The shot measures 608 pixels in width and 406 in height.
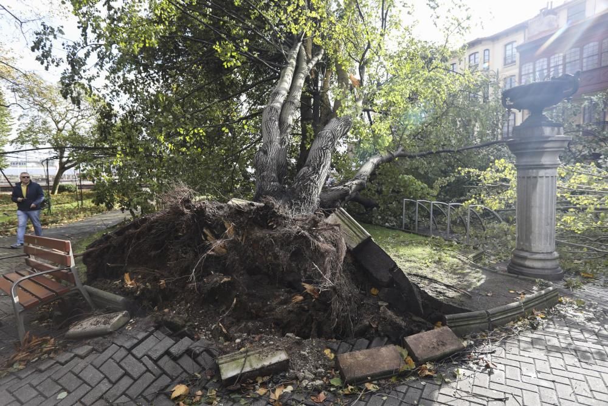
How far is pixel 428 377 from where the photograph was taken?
3.04 metres

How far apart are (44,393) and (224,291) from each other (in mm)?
1694

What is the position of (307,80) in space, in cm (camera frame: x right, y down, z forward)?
(10, -361, 1018)

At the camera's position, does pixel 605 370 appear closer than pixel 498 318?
Yes

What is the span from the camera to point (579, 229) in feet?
18.7

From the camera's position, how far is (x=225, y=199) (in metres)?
4.92

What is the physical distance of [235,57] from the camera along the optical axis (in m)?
8.41

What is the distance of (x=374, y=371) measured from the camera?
3.01 meters

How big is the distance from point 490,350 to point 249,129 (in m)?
8.49

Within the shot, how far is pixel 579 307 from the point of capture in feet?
14.7

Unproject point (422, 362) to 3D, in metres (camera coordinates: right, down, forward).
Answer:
(1.09, 1.47, 3.19)

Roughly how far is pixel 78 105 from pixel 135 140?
224cm

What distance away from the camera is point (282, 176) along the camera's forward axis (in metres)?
6.32

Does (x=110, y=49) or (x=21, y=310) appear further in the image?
(x=110, y=49)

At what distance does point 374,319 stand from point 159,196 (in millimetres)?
3090

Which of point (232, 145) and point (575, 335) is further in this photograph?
point (232, 145)

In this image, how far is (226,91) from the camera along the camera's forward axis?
1029 cm

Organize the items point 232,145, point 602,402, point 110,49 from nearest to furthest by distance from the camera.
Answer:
point 602,402 → point 110,49 → point 232,145

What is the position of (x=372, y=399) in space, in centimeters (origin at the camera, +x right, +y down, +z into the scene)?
(55, 157, 277)

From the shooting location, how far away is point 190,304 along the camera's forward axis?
12.5ft

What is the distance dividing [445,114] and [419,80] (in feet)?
10.4

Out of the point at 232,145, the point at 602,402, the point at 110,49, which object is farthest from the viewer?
the point at 232,145

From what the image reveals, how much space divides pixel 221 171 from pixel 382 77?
193 inches
